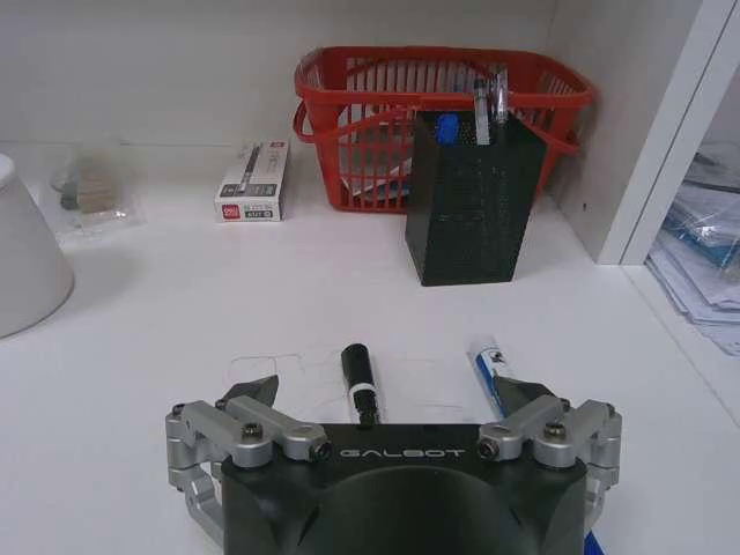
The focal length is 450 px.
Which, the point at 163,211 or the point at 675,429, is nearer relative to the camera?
the point at 675,429

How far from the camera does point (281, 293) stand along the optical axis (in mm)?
332

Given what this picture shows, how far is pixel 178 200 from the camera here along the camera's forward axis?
0.441 meters

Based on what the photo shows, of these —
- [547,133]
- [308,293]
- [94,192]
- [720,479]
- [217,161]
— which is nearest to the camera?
[720,479]

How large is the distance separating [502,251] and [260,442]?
0.832 feet

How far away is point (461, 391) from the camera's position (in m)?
0.264

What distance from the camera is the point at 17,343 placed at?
288mm

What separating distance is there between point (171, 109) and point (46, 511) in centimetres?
45.3

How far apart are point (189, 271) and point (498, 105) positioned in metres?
0.264

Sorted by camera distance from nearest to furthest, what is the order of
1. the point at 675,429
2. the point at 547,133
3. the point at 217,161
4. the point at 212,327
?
the point at 675,429 → the point at 212,327 → the point at 547,133 → the point at 217,161

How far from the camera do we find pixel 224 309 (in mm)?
317

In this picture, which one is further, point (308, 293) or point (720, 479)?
point (308, 293)

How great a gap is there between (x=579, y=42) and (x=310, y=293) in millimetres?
333

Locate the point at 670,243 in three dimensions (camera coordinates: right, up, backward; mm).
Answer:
(245, 30, -359)

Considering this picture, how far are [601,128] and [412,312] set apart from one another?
0.219m

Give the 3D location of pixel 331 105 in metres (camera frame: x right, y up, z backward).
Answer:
(-0.026, 0.136, -0.351)

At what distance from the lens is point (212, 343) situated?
29.0 cm

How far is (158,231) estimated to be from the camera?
396mm

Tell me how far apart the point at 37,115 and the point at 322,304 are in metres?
0.470

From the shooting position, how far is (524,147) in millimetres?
281

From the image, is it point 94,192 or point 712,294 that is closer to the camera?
point 712,294

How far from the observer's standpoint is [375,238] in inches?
15.43

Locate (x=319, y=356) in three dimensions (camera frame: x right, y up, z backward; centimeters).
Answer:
(-2.8, -4.7, -28.3)
